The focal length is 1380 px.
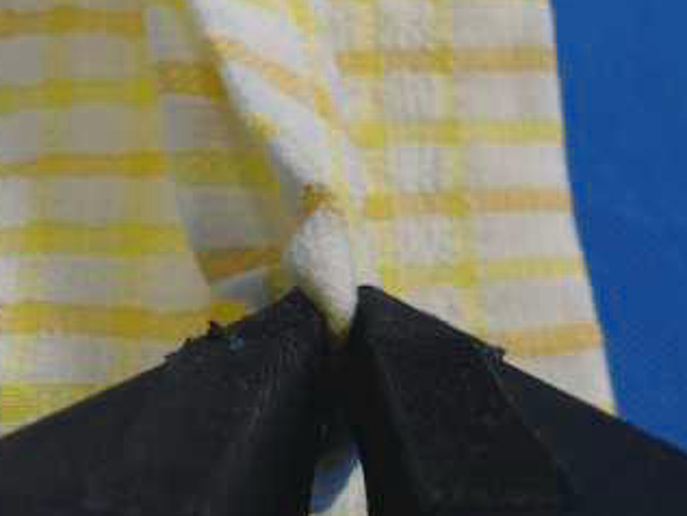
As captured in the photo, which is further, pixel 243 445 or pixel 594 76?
pixel 594 76

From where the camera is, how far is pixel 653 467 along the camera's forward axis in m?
0.10

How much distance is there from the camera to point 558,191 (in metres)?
0.21

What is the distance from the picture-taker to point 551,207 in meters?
0.21

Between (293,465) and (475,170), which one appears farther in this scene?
(475,170)

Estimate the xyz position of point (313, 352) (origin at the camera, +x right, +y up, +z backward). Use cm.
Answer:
(-0.3, -0.9, -13.9)

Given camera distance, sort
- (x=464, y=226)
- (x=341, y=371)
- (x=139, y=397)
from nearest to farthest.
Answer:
(x=139, y=397), (x=341, y=371), (x=464, y=226)

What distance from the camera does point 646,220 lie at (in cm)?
22.8

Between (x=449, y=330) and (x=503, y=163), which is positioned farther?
(x=503, y=163)

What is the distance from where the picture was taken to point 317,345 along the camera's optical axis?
0.14 metres

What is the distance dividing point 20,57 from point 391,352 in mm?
104

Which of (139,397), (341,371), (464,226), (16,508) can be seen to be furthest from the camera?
(464,226)

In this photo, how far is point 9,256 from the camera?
196 mm

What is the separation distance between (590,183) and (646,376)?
0.03 meters

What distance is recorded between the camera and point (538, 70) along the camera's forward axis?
0.22 metres

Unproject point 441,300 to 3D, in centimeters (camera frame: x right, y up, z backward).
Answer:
(1.4, -0.6, -20.4)

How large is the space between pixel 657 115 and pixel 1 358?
0.388 feet

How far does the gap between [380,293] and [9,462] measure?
0.06m

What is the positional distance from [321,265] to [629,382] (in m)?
0.09

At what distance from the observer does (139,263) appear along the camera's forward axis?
0.638ft

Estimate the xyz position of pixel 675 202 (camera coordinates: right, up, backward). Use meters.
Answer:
(0.055, 0.009, -0.230)

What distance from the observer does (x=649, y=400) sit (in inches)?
8.45
